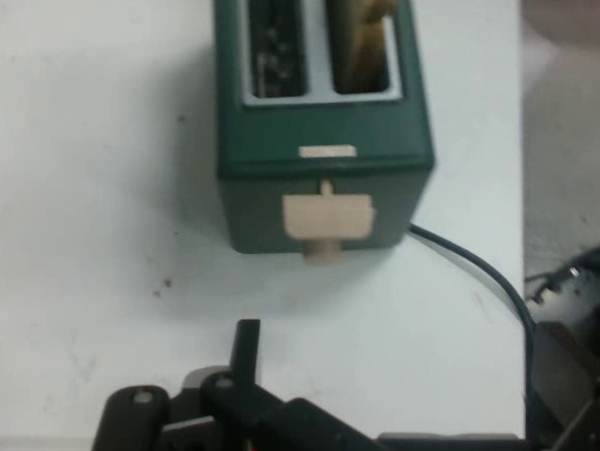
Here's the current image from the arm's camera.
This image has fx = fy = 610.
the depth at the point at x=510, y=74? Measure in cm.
about 54.5 centimeters
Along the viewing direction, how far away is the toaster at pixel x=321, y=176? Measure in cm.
about 34.6 centimeters
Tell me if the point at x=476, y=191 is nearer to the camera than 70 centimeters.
yes
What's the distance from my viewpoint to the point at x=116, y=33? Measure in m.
about 0.558 meters
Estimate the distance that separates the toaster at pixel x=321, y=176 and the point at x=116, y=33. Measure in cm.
about 31.3 centimeters
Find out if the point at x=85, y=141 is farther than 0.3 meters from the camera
yes
